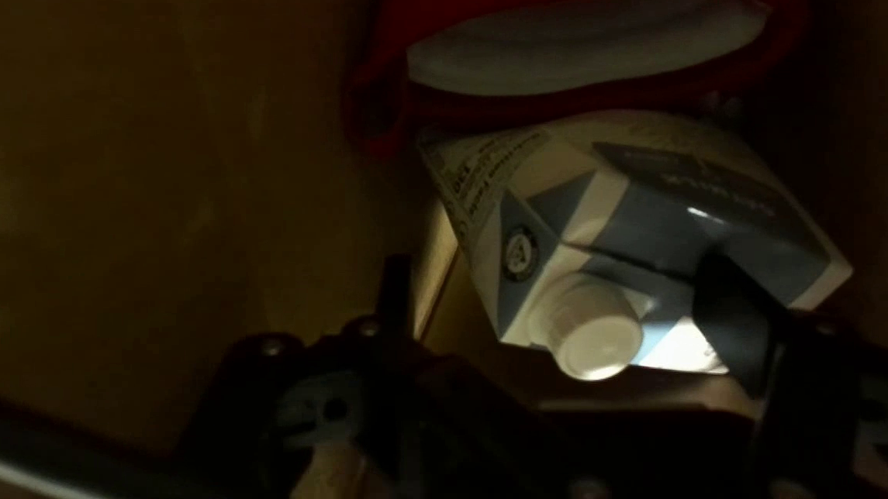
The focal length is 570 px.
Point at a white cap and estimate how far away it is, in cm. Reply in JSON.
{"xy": [584, 323], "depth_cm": 15.2}
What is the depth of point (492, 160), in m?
0.198
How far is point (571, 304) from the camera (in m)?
0.156
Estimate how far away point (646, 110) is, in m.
0.210
